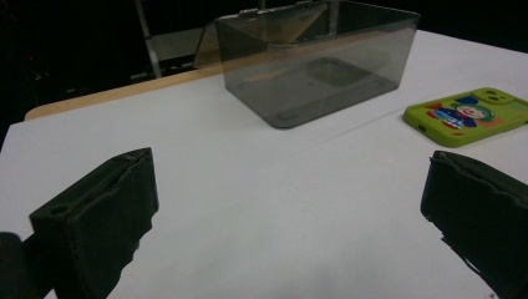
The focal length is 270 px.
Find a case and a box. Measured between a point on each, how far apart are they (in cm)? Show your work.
Case: pixel (458, 118), depth ≈ 31.0 cm
Box: pixel (314, 55), depth ≈ 28.6 cm
Gap in the image plane ≈ 18.3 cm
Depth gap = 31.0 - 28.6 = 2.4 cm
Distance = √(gap in the image plane² + depth gap²) = √(18.3² + 2.4²) = 18.5 cm
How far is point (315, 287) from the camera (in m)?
0.18
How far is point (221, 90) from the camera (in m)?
0.41
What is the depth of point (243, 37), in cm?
30.8
